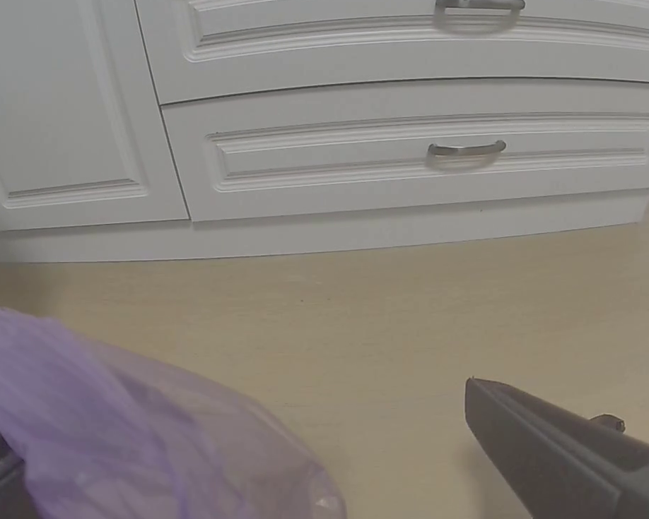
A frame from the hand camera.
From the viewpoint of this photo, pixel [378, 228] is 553 millimeters away.
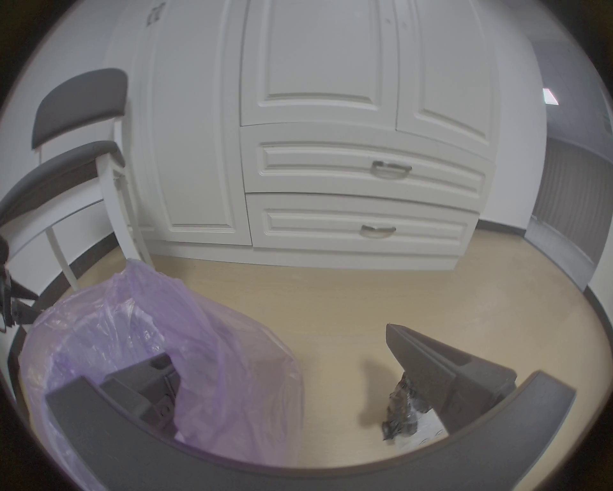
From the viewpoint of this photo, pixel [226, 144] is 379 millimeters away.
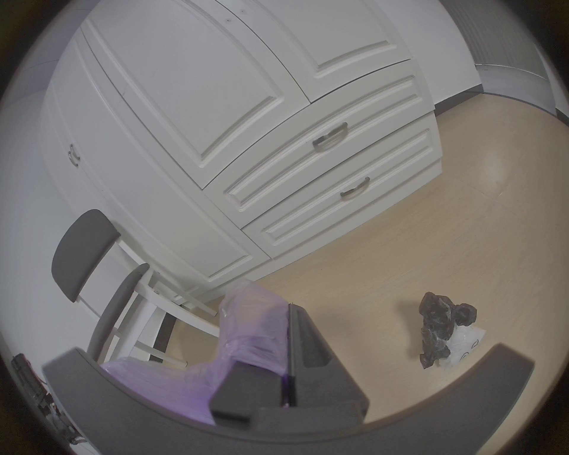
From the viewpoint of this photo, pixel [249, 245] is 569 millimeters away.
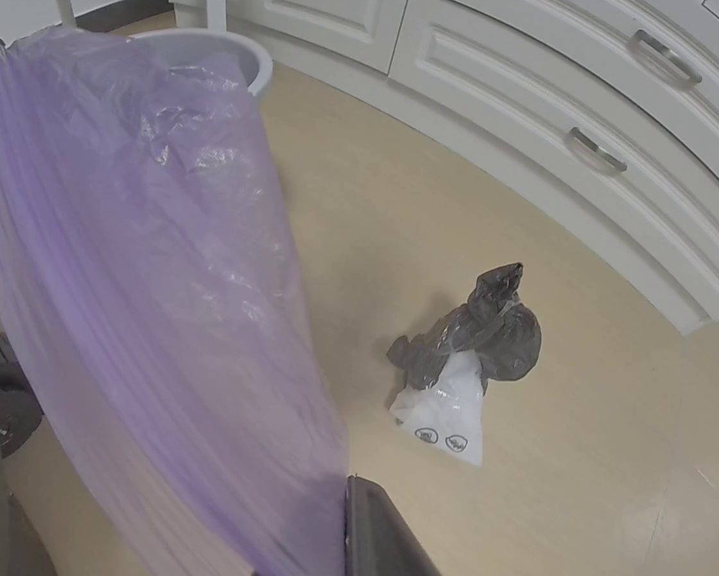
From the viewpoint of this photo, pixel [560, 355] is 436 millimeters away.
